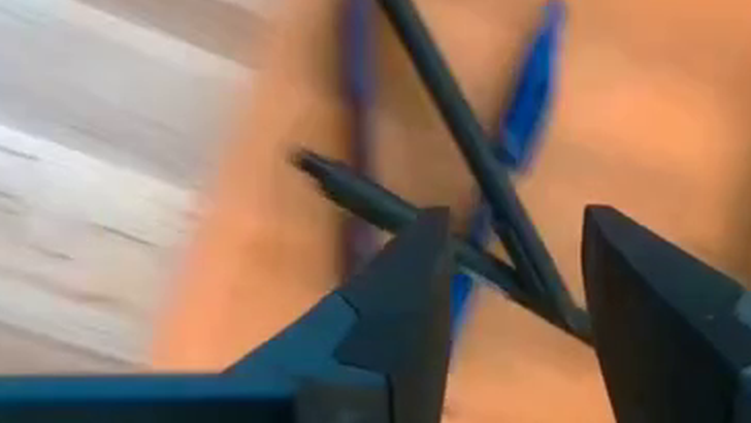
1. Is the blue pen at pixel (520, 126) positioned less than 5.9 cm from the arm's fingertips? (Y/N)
N
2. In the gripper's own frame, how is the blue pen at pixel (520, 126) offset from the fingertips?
0.8 cm right, 2.6 cm down, 11.6 cm forward
